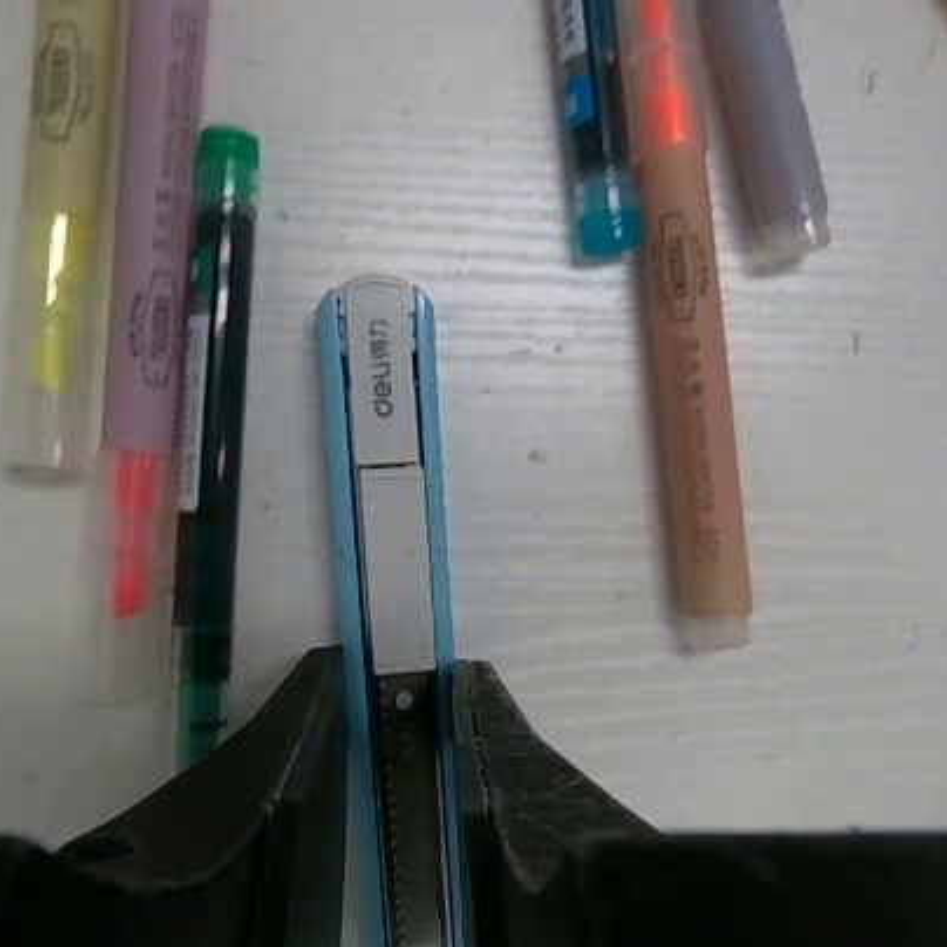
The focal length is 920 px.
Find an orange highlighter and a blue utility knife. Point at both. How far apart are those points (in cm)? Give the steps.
Orange highlighter: pixel (659, 64), depth ~ 14.1 cm
Blue utility knife: pixel (378, 376), depth ~ 14.2 cm
Difference across the image ~ 6.5 cm
Depth difference = 14.2 - 14.1 = 0.1 cm
Total distance = sqrt(difference across the image**2 + depth difference**2) = sqrt(6.5**2 + 0.1**2) = 6.5 cm
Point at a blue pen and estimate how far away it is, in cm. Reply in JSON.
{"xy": [608, 223], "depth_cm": 14.4}
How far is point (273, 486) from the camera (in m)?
0.146
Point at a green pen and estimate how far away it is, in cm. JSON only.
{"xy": [212, 411], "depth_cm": 13.8}
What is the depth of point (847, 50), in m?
0.151
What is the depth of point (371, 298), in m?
0.142
